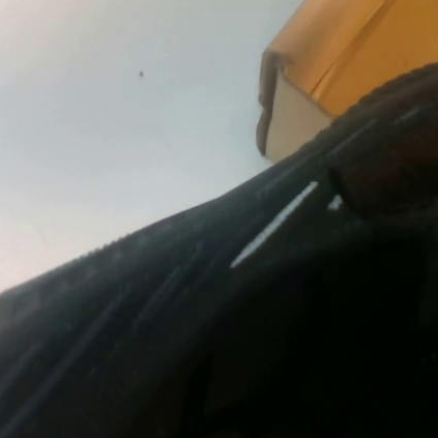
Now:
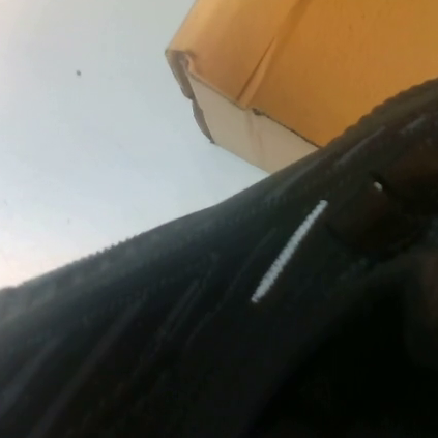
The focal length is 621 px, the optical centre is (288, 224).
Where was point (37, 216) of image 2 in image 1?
[83, 212]
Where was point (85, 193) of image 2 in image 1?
[132, 195]
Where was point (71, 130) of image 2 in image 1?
[126, 134]
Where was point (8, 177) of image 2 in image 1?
[59, 171]
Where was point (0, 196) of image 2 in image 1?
[49, 188]
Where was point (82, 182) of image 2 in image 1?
[130, 184]
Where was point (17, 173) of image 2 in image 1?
[68, 168]
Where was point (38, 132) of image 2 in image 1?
[94, 131]
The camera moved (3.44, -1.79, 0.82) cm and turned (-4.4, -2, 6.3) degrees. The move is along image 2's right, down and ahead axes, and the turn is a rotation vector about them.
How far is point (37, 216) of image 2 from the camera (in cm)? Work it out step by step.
In image 1: (83, 212)
Lens distortion: small
Corrected for the turn = (83, 212) rotated by (4.4, 2, -6.3) degrees = (103, 186)
Parallax in x = 103 − 37 = 66 px
Pixels from centre = 103 − 288 = -185 px
Depth = (focal length × move right − pixels from centre × move ahead) / parallax = (621 × 3.44 − (-185) × 0.82) / 66 = (2136.24 − (-151.7)) / 66 = 2287.94 / 66 = 34.7 cm
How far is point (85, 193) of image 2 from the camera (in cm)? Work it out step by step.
In image 1: (132, 195)
Lens distortion: small
Corrected for the turn = (132, 195) rotated by (4.4, 2, -6.3) degrees = (149, 164)
Parallax in x = 149 − 85 = 64 px
Pixels from centre = 149 − 288 = -139 px
Depth = (focal length × move right − pixels from centre × move ahead) / parallax = (621 × 3.44 − (-139) × 0.82) / 64 = (2136.24 − (-113.98)) / 64 = 2250.22 / 64 = 35.2 cm
